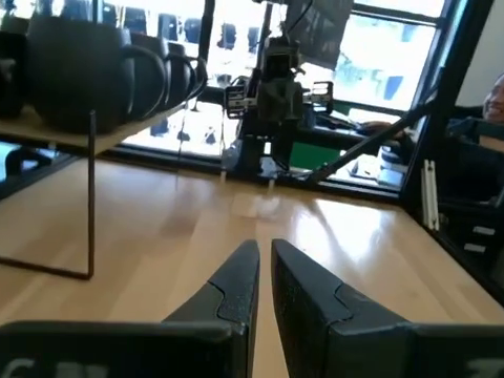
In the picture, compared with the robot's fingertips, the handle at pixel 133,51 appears higher.
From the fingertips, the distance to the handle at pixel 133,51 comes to 11.6 inches.
